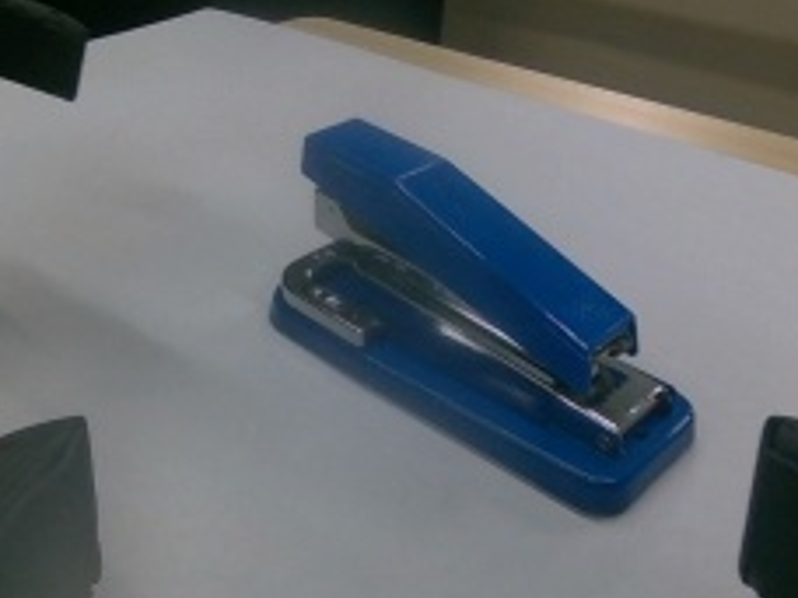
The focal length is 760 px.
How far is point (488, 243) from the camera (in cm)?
20.1
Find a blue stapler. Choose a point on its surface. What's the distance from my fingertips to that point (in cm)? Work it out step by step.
Where the fingertips would meet: pixel (409, 445), depth ~ 11.2 cm
Blue stapler: pixel (439, 302), depth ~ 21.9 cm
Ahead = object depth - fingertip depth = 21.9 - 11.2 = 10.7 cm
Right of the fingertips ~ 1.7 cm
Down from the fingertips ~ -3.5 cm
Straight-line distance = sqrt(ahead**2 + right**2 + down**2) = sqrt(10.7**2 + 1.7**2 + (-3.5)**2) = 11.4 cm
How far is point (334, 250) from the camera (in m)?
0.241
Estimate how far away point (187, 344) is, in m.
0.250
